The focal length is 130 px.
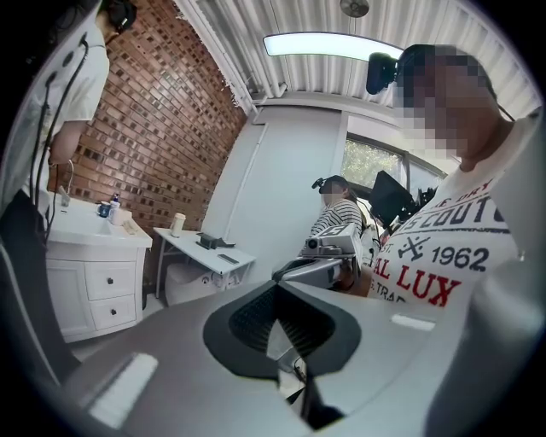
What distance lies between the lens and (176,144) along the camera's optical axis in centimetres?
96.4

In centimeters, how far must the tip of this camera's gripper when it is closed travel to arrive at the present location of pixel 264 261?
128.4

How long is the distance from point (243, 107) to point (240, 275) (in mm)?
2295

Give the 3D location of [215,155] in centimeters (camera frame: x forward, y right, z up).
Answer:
(149.0, -75.9, 79.2)

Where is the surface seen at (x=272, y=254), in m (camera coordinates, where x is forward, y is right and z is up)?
(1.314, -0.016, -0.398)

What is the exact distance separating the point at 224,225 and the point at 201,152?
35.94 inches

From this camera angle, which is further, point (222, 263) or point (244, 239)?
point (244, 239)

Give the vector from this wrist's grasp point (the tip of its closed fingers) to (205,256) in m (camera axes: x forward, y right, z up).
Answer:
(0.721, -0.498, -0.229)

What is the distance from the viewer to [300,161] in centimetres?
143.8

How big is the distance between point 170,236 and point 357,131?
2.543m

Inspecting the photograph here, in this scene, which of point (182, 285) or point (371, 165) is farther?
point (371, 165)

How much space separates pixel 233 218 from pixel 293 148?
114.9 cm

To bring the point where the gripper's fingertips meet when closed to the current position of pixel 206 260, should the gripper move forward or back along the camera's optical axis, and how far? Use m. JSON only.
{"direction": "forward", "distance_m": 0.660}

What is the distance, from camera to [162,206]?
1.023 m

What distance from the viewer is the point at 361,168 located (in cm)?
140.8

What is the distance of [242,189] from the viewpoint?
1537 mm

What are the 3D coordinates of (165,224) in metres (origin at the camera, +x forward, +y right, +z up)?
(1.093, -1.124, -0.083)

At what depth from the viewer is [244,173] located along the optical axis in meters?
1.582

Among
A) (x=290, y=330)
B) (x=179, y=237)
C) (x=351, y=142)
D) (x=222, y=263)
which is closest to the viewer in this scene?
(x=290, y=330)

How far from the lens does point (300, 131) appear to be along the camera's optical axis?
1.524 metres

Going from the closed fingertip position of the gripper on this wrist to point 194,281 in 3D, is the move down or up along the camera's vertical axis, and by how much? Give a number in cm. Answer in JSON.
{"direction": "down", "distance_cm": 44.8}

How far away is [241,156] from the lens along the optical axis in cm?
165.2

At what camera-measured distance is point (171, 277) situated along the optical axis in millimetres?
897

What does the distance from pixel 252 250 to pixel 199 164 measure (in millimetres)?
1163

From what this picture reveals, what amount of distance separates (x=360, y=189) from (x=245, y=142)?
1667mm

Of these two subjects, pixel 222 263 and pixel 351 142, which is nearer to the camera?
pixel 222 263

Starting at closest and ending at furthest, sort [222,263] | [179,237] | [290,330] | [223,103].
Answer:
[290,330], [222,263], [179,237], [223,103]
